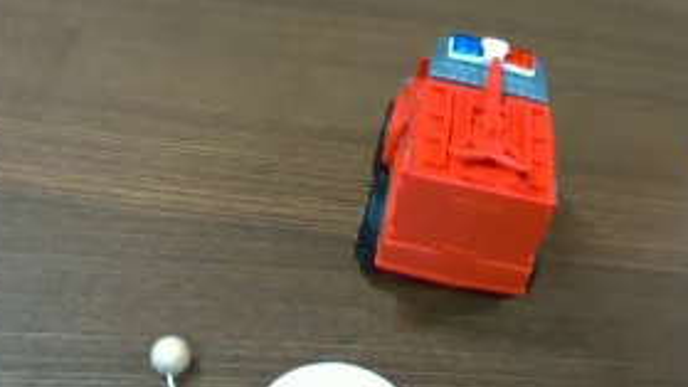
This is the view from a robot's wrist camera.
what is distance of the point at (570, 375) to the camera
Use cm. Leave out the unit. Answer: 26
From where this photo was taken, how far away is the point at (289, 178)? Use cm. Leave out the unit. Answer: 31
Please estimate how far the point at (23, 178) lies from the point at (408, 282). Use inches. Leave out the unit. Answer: 6
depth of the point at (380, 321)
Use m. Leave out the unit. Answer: 0.27
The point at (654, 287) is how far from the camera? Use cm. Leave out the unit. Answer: 30
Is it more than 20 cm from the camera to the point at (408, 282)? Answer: yes
